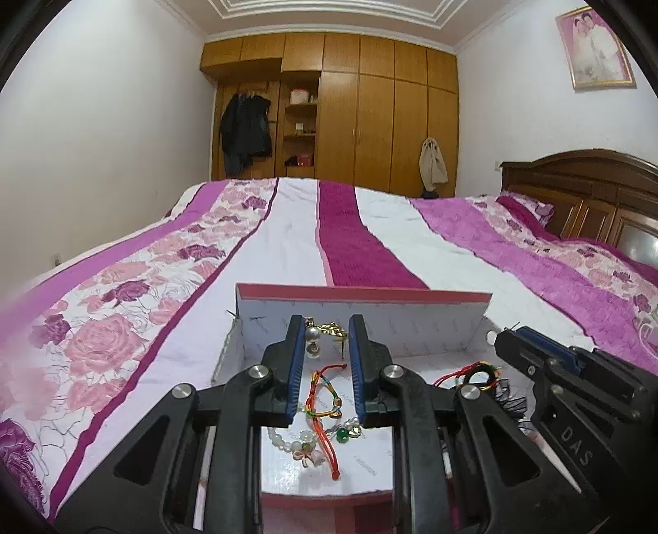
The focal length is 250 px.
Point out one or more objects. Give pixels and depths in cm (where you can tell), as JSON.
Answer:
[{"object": "wide bed", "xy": [288, 255], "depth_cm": 54.2}, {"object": "framed wedding portrait", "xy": [594, 49]}]

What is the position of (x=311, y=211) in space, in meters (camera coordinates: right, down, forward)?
(-0.054, -0.205, 1.025)

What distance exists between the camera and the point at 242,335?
0.23m

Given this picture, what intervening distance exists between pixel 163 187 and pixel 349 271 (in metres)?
2.28

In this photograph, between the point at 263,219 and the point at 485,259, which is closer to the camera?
the point at 485,259

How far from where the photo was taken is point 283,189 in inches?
45.30

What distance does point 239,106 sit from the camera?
2574mm

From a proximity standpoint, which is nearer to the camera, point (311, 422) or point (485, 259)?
point (311, 422)

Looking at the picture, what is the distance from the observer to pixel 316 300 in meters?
0.23

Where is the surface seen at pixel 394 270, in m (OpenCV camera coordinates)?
(0.145, 0.017, 0.509)

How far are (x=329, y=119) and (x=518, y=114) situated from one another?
1.83 meters

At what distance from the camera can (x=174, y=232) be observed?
673mm

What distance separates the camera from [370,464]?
0.445 ft

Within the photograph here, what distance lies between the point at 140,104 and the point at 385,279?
88.53 inches

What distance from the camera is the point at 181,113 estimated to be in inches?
77.90

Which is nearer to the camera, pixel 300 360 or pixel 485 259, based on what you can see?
pixel 300 360

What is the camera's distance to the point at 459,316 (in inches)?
9.67

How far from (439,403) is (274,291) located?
0.575 feet
